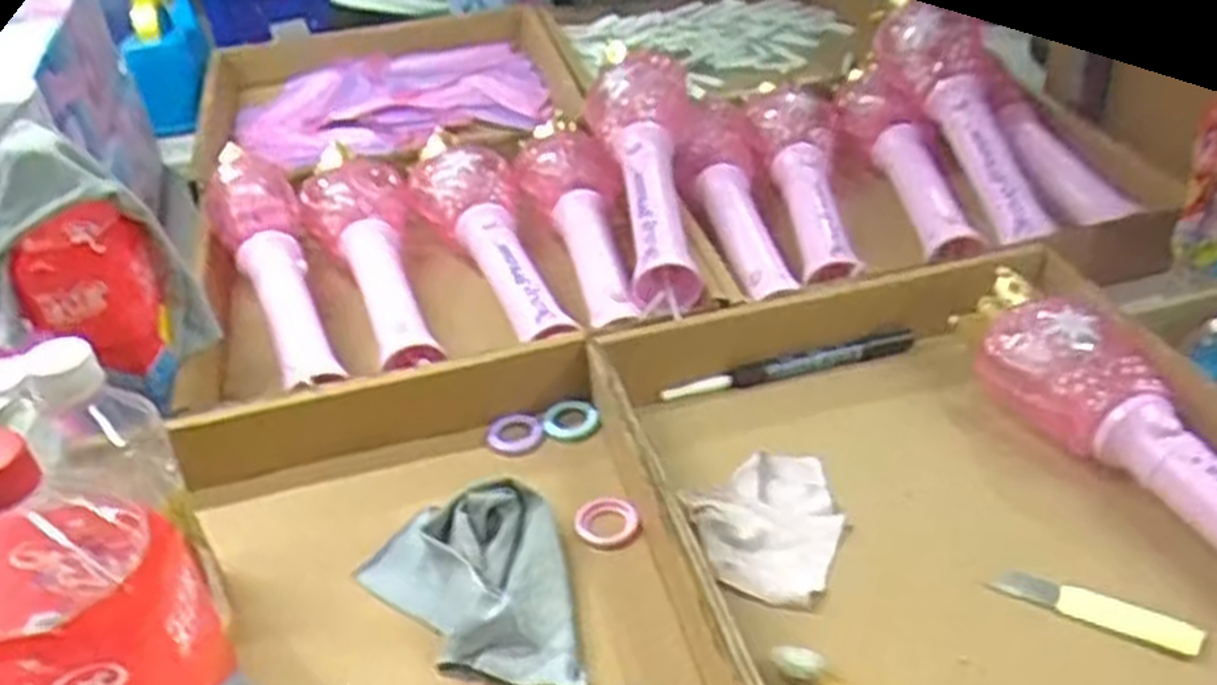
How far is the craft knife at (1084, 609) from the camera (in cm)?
54.1
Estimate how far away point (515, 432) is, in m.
0.70
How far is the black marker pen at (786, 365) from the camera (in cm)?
73.7
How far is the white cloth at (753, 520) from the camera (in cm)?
60.8
